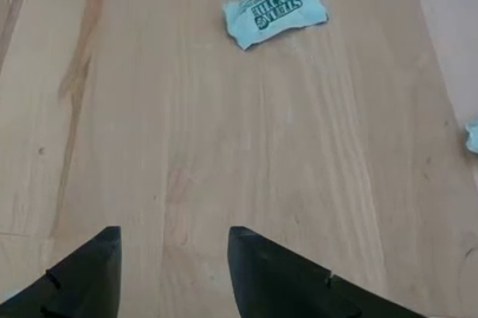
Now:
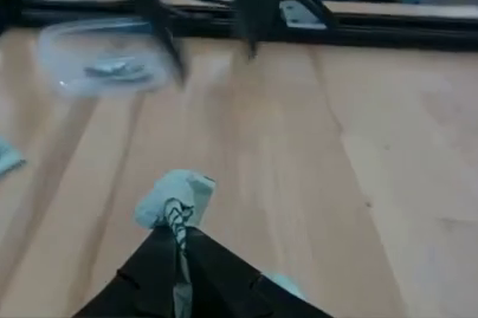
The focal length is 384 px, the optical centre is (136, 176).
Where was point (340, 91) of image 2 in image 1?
out of view
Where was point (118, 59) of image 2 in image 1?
out of view
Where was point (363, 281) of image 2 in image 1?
out of view
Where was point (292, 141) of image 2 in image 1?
out of view
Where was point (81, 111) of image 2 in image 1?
out of view
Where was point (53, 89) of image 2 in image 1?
out of view
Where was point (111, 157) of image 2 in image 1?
out of view
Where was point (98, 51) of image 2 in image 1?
out of view
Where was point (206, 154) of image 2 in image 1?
out of view
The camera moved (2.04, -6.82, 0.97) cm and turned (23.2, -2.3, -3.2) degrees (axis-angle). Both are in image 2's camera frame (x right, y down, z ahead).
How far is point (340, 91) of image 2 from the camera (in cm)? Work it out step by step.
Same point in image 1: out of view, so can't triangulate
Depth by eye ≈ 40.6 cm
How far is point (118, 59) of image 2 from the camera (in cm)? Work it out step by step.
Same point in image 1: out of view, so can't triangulate
Depth by eye ≈ 44.2 cm
